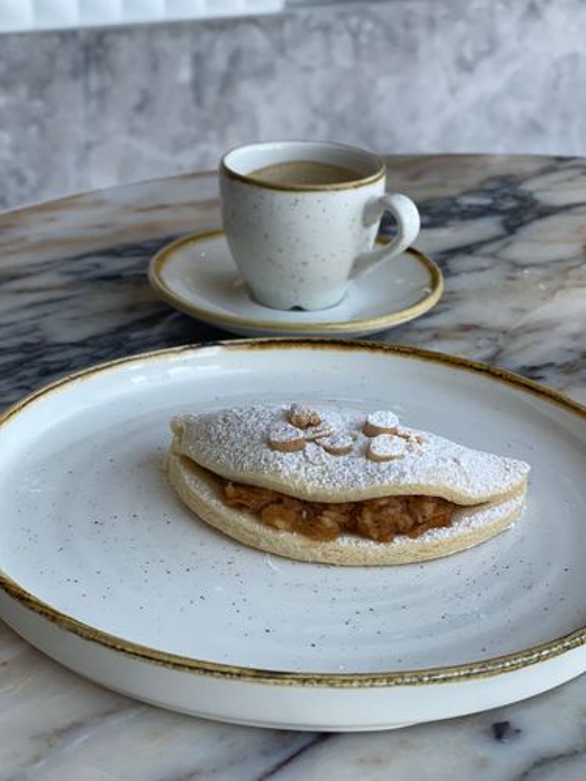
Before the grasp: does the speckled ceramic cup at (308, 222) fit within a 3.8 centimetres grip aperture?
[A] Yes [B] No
[B] No

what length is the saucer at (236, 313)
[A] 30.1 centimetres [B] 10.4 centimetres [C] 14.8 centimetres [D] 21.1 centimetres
[C] 14.8 centimetres

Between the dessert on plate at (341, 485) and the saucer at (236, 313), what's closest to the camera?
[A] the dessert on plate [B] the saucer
[A] the dessert on plate

